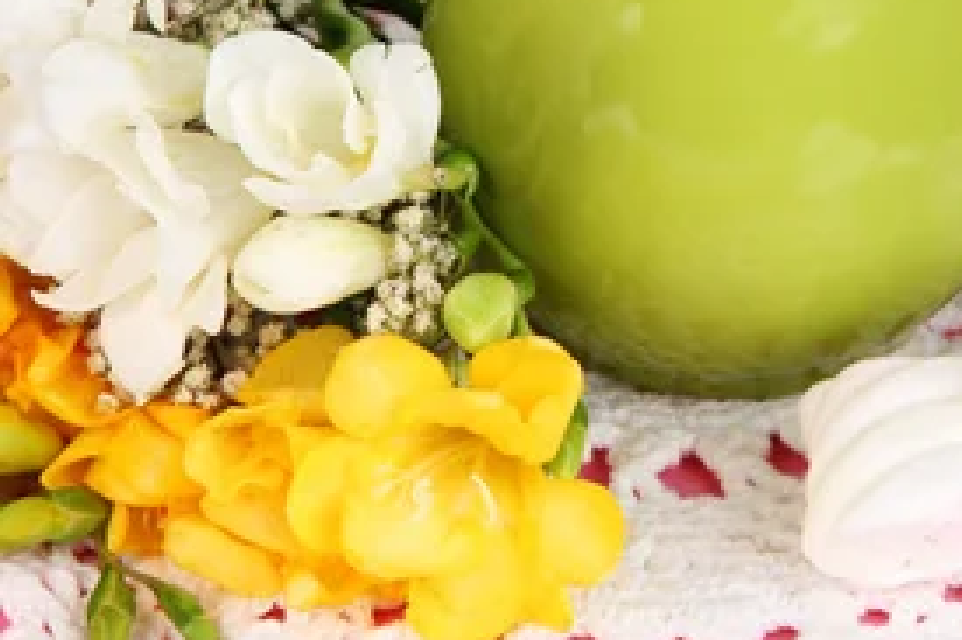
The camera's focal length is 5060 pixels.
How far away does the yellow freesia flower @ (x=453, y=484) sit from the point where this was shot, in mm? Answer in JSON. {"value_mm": 689}
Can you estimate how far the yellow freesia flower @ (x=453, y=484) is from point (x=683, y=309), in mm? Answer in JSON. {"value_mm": 48}
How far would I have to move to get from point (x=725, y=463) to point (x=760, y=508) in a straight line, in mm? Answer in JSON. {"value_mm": 12}
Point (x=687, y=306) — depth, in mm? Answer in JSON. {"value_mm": 718}
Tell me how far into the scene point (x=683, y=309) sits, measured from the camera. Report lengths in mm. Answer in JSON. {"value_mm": 719}
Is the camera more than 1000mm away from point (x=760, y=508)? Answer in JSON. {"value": false}
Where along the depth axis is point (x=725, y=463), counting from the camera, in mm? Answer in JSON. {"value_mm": 730}
